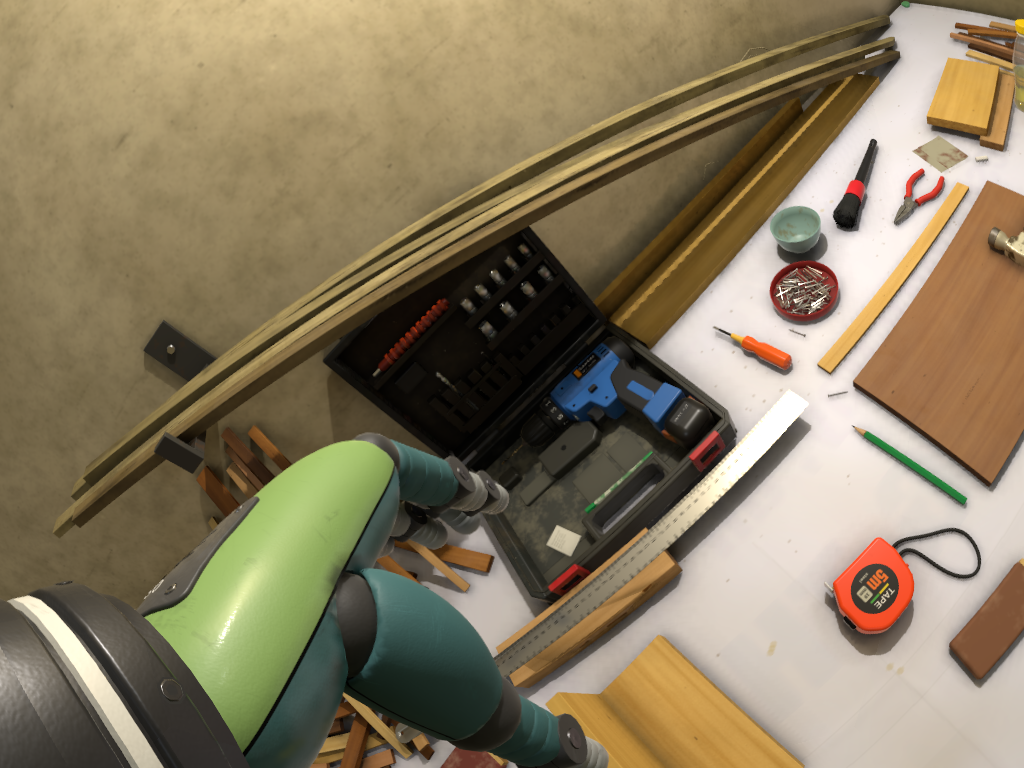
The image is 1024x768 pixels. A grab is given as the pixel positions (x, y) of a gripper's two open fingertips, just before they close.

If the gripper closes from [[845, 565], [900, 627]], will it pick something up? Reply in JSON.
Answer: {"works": true}

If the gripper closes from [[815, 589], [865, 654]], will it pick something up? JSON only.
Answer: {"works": false, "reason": "slips"}

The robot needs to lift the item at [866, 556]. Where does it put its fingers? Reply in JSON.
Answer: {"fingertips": [[830, 578], [912, 607]]}

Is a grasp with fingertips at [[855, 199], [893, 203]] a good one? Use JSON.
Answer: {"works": false, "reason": "finger_hits_object"}

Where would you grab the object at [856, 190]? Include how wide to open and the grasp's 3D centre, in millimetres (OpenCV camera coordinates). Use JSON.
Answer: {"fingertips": [[837, 196], [875, 200]], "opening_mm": 61, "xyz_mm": [499, -269, 582]}

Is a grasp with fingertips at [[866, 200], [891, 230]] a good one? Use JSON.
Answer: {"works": false, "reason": "misses"}

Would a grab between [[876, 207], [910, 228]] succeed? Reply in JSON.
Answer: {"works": false, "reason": "off_balance"}

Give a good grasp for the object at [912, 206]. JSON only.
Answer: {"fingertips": [[898, 188], [928, 207]]}

